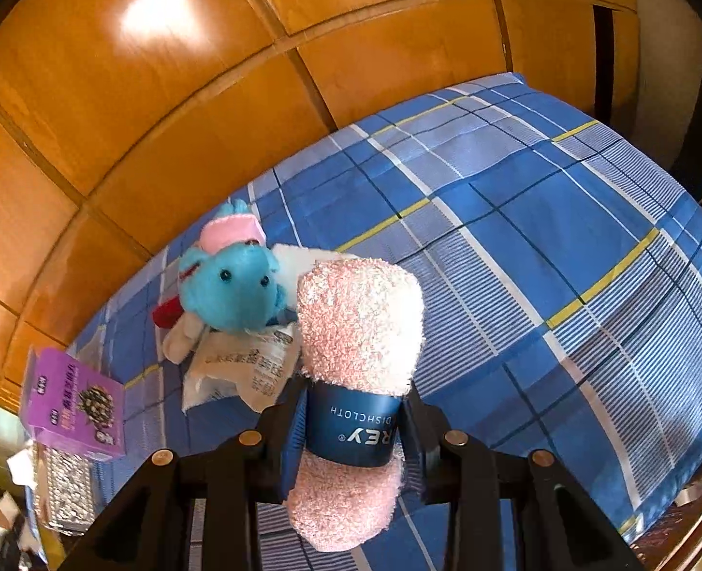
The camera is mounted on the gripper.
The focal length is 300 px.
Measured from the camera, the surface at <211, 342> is 22.6 cm away.
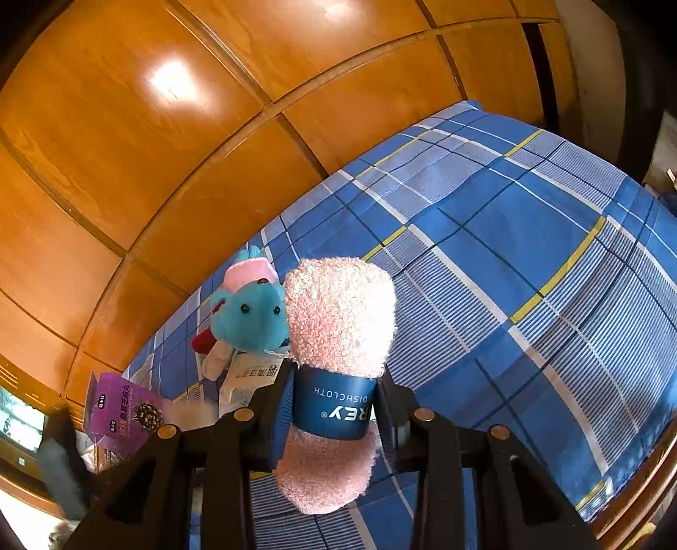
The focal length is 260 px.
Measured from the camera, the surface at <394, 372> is 19.8 cm away.
